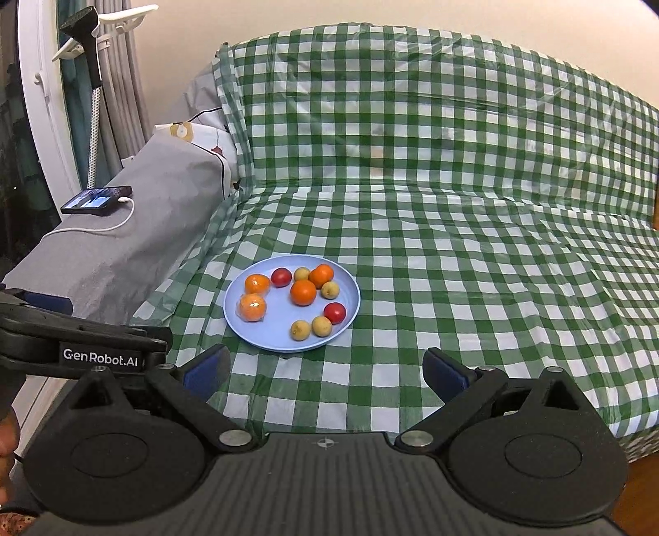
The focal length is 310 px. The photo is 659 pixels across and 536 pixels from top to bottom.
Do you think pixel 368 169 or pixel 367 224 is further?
pixel 368 169

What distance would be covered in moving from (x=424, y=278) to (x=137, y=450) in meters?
0.489

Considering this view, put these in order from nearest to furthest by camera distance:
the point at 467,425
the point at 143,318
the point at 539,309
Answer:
the point at 467,425, the point at 143,318, the point at 539,309

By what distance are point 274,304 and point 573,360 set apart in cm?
46.3

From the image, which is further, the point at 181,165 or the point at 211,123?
the point at 211,123

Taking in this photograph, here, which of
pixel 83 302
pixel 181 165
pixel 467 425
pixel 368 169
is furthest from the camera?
pixel 368 169

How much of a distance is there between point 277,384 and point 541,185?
815 mm

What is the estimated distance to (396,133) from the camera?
0.691 meters

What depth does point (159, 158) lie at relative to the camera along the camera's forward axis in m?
0.534

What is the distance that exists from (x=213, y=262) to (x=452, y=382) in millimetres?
473

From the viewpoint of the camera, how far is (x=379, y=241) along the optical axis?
573mm

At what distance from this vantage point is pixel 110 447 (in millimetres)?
44

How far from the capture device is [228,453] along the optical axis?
0.053 metres

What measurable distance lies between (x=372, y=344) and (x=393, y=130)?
1.792ft

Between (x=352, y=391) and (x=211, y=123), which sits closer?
(x=352, y=391)

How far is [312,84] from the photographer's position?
658mm

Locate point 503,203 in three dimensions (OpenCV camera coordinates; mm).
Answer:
(429, -177, 647)

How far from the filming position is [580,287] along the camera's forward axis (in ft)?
1.459

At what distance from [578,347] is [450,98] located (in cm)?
61.9

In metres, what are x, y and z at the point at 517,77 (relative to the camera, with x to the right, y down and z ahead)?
(0.494, -0.512, 0.559)

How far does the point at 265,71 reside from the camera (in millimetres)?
648

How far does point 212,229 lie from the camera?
0.571 metres

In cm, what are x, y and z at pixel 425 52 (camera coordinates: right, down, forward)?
(24.1, -54.3, 58.0)
